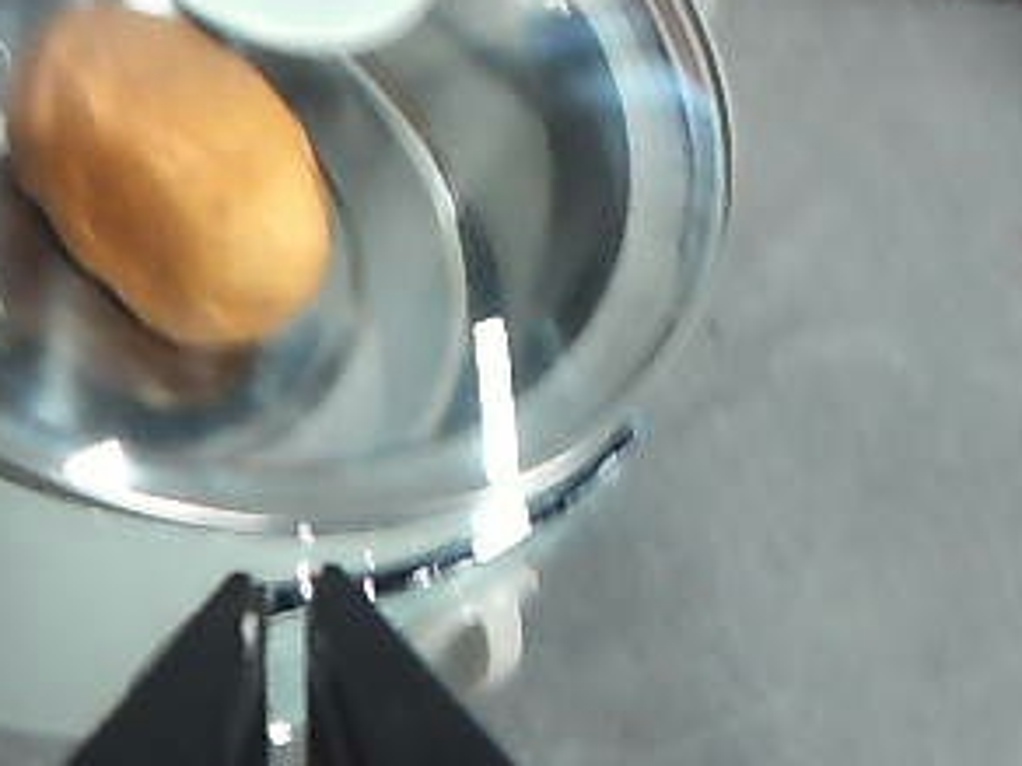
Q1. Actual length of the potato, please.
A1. 4 inches

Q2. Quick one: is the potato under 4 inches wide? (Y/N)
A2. Y

